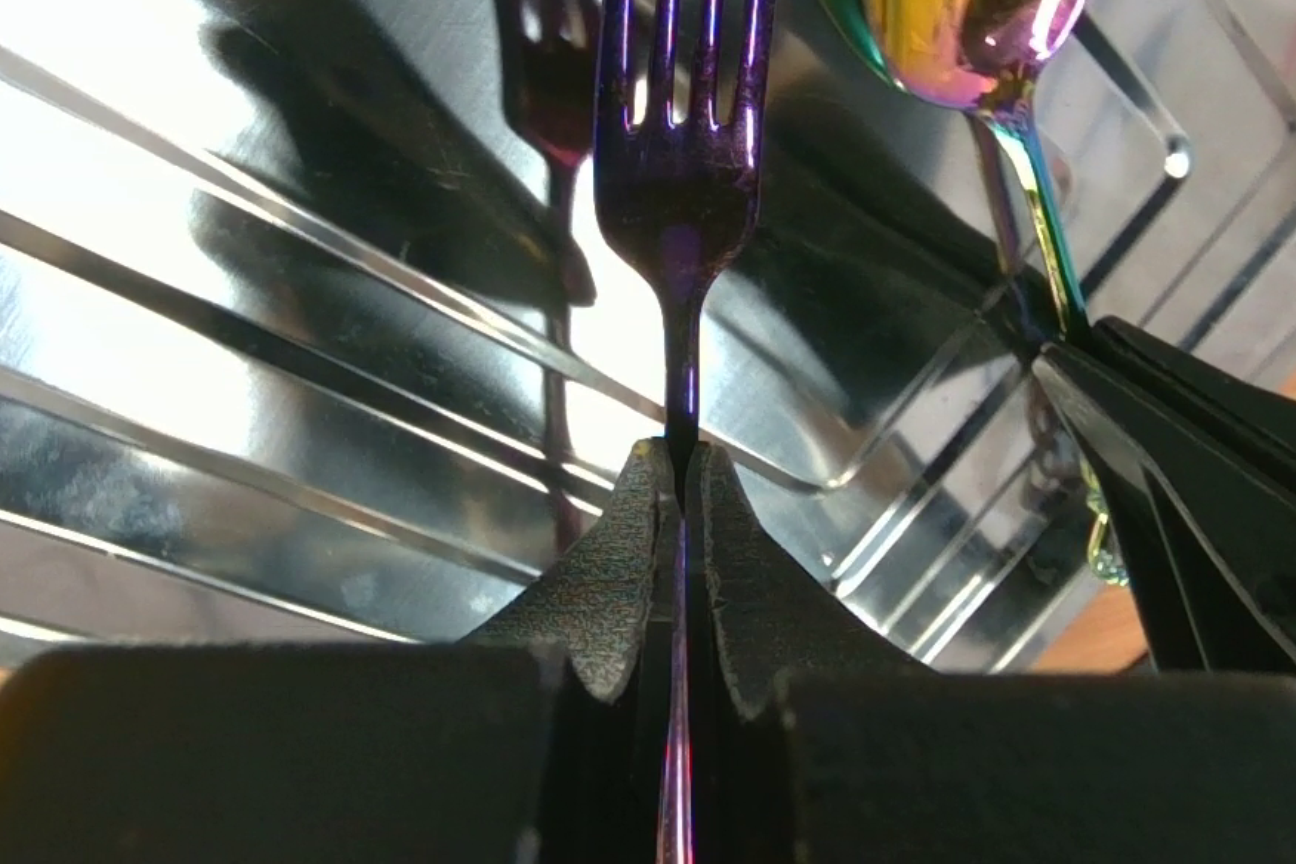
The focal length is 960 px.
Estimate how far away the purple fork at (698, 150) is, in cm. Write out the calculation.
Physical size ≈ 2.2 cm
Opposite edges: (596, 142), (759, 156)
Apparent size = √((759 - 596)² + (156 - 142)²) = 164 px
Depth = focal length · physical size / apparent size = 960 · 2.2 / 164 = 12.9 cm
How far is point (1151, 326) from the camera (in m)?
0.227
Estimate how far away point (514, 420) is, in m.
0.178
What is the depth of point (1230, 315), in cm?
23.4
